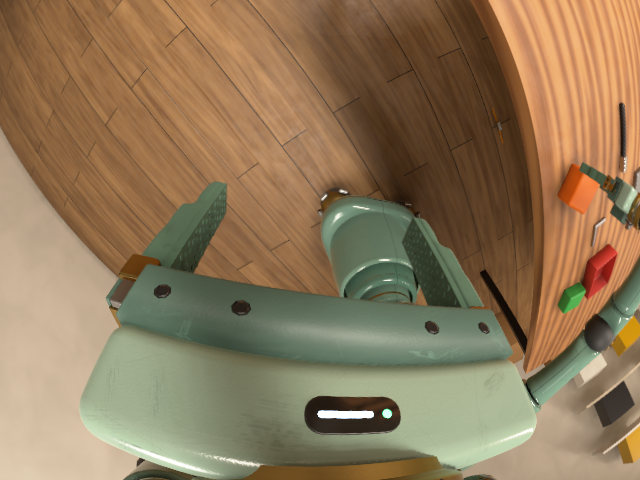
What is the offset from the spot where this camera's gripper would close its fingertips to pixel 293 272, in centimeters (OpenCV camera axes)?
(-16.2, 21.4, 143.6)

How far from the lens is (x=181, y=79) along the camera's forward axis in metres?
0.926

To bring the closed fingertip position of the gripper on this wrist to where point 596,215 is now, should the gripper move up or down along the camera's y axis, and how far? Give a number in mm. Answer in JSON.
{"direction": "up", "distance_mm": 53}

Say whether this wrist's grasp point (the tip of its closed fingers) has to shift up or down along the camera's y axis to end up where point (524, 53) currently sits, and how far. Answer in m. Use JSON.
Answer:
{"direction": "up", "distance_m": 0.296}

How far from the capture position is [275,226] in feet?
4.581

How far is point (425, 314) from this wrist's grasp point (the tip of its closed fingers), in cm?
9.6

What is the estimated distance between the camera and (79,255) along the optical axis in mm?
1374

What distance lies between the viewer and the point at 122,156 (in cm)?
111.1

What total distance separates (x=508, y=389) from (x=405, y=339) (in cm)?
3.4

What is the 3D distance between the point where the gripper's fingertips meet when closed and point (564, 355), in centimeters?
67.5

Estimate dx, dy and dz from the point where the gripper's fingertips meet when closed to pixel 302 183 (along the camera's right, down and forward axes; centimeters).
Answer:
(-8.6, -26.0, 110.4)

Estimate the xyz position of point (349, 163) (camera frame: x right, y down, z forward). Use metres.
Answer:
(0.140, -0.362, 1.199)

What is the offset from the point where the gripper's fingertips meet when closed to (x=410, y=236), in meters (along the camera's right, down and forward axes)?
(0.055, 0.013, 0.000)

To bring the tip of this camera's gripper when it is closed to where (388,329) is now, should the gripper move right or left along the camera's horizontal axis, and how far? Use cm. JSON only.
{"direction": "right", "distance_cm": 1.7}

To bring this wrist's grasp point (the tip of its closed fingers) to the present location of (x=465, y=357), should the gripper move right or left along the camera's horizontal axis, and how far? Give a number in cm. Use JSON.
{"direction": "right", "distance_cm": 3.8}

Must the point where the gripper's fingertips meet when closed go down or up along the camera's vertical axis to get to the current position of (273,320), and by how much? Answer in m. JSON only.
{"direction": "down", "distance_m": 0.034}

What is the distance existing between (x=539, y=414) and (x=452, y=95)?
11.726 feet

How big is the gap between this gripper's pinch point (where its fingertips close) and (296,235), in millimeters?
1286

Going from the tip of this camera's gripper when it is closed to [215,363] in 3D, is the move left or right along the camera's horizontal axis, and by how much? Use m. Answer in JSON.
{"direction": "left", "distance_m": 0.021}

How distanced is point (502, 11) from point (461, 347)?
0.492m
